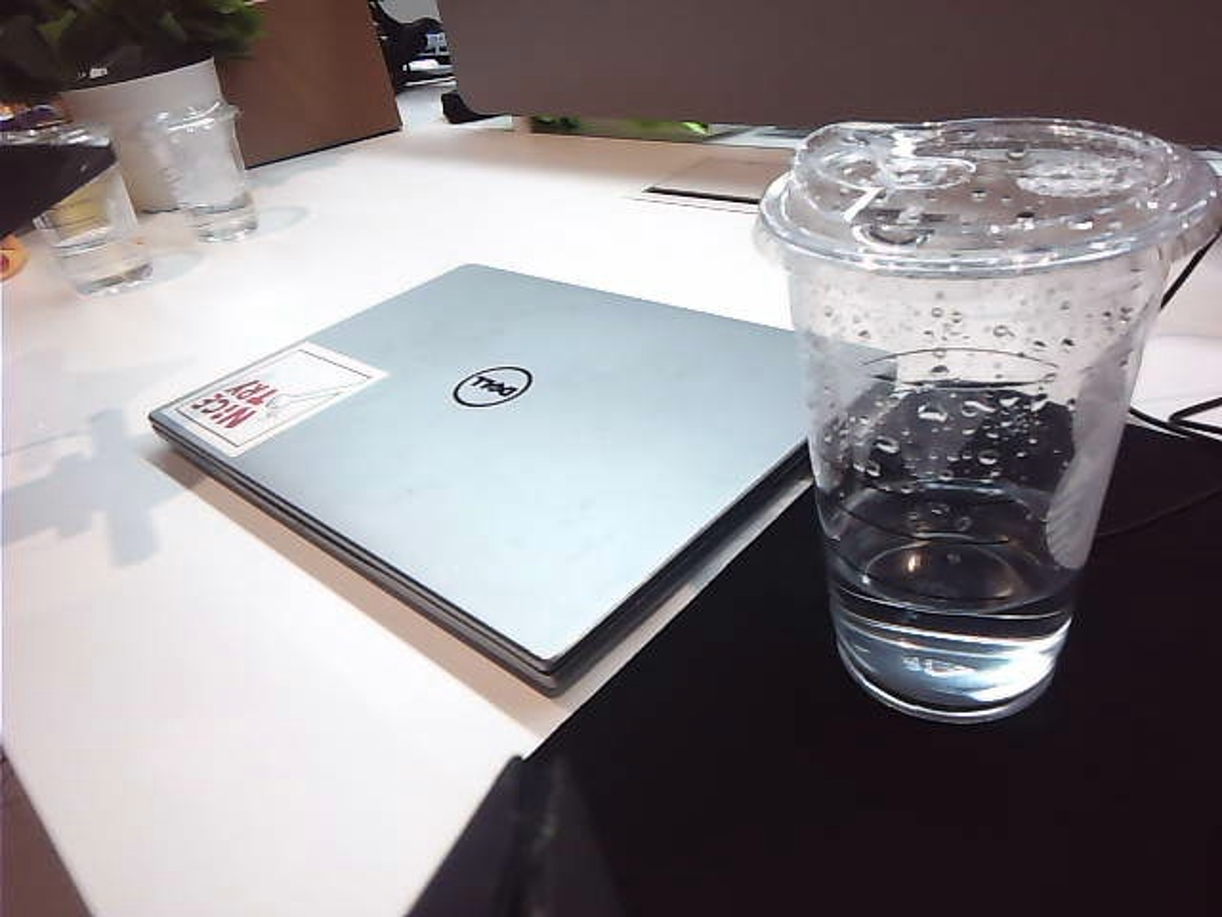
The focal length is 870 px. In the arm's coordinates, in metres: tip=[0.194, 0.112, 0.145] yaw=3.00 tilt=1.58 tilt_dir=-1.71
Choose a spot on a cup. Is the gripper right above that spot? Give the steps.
Cup: at (978, 266)
Where the gripper would land: below the image
Gap right in the image ≈ 0.076 m
Gap up in the image ≈ 0.096 m
Image right, in the arm's axes = (cos(yaw), sin(yaw)) = (cos(3.00), sin(3.00)) = (-0.990, 0.141)
Image up, in the arm's axes = (-sin(yaw), cos(yaw)) = (-0.141, -0.990)
Move = gap right × image right + gap up × image up = 0.076 × (-0.990, 0.141) + 0.096 × (-0.141, -0.990) = (-0.089, -0.084) m
New position = tip + move = (0.194, 0.112) + (-0.089, -0.084) = (0.105, 0.028) m
Length of the move = √((-0.089)² + (-0.084)²) = 0.122 m
Lined up (within 0.02 m)? 0.122 ≥ 0.02, so no
